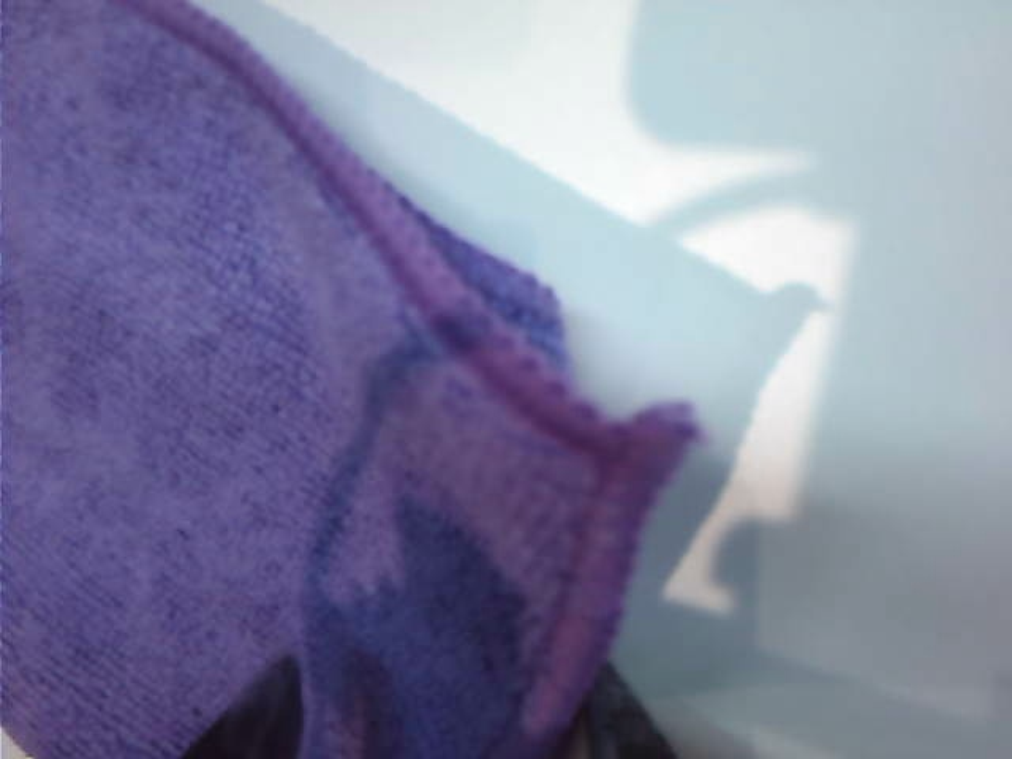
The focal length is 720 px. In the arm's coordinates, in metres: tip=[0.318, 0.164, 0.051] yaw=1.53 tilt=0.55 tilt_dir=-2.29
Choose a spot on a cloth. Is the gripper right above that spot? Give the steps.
Cloth: at (310, 465)
Going straight down, the gripper lands at: (477, 627)
Error right in the image: about -0.031 m
Error up in the image: about 0.019 m
Image right, in the arm's axes = (cos(yaw), sin(yaw)) = (cos(1.53), sin(1.53)) = (0.041, 0.999)
Image up, in the arm's axes = (-sin(yaw), cos(yaw)) = (-0.999, 0.041)
Move = error right * image right + error up * image up = -0.031 * (0.041, 0.999) + 0.019 * (-0.999, 0.041) = (-0.020, -0.030) m
Target = tip + move = (0.318, 0.164) + (-0.020, -0.030) = (0.298, 0.134) m
Distance to move = sqrt((-0.020)^2 + (-0.030)^2) = 0.036 m
Lined up (within 0.02 m)? 0.036 >= 0.02, so no
